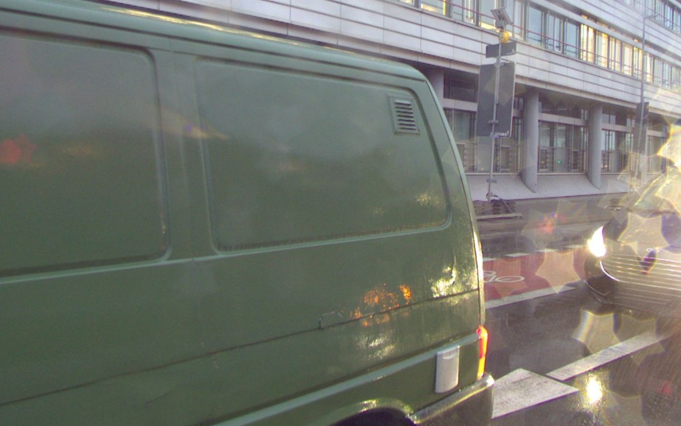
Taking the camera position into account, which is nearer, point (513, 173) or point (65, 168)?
point (65, 168)

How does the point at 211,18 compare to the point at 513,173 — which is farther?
the point at 513,173

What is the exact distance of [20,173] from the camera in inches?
47.7

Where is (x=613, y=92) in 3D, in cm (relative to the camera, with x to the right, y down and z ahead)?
(1252, -531, 2378)

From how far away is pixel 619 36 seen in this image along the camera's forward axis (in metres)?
24.5

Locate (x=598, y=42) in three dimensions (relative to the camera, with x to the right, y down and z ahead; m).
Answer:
(11.48, -7.29, 22.97)

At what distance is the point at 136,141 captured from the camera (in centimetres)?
125

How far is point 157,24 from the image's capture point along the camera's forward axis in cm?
141

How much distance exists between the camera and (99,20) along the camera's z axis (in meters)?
1.33

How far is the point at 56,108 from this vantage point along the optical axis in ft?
4.19

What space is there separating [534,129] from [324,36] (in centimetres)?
2049

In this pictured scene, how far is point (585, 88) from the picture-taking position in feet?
72.8

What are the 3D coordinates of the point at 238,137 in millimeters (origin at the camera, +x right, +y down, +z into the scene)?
(-282, -204, 1520)

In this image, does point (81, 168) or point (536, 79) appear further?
point (536, 79)

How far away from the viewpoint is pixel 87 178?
129cm

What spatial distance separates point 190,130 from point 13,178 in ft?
1.23

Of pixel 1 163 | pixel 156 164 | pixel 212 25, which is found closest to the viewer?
pixel 1 163

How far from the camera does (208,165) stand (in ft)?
4.16

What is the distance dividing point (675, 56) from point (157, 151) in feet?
115

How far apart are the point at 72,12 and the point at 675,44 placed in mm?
35266

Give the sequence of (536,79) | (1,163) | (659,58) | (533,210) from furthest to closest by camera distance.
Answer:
(659,58) > (536,79) > (533,210) > (1,163)

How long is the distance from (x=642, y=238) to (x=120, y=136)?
16.6 feet

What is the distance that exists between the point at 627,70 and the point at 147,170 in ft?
93.0
